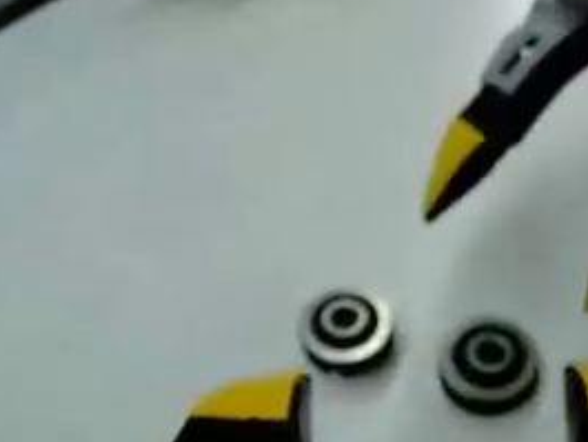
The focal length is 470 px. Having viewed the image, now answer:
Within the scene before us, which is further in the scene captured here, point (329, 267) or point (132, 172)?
point (132, 172)

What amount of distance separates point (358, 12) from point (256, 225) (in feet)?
1.171

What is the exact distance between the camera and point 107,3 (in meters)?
0.811

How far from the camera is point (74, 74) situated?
552 mm

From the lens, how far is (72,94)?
507mm

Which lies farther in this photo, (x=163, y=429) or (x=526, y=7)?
(x=526, y=7)

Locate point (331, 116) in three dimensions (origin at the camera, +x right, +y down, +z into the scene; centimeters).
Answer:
(2.9, -8.1, 36.3)

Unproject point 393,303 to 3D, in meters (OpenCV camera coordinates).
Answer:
(0.048, 0.041, 0.230)

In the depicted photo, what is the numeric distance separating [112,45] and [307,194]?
46.6 cm

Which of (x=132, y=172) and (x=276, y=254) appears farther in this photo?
(x=132, y=172)

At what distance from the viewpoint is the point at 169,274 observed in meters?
0.275

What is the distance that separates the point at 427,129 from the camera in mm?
328

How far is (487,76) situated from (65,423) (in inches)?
10.98

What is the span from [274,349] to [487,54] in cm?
33.7

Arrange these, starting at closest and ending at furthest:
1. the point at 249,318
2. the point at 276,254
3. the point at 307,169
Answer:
1. the point at 249,318
2. the point at 276,254
3. the point at 307,169

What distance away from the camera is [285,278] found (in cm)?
25.6

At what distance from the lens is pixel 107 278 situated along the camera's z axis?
0.282m

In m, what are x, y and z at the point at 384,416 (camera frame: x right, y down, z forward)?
(0.034, 0.085, 0.189)

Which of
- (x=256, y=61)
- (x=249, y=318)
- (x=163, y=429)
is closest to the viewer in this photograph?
(x=163, y=429)

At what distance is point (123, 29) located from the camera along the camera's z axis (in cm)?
65.1

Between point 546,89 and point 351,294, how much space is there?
136mm

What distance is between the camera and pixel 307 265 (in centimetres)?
26.0

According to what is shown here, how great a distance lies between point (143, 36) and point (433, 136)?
466mm
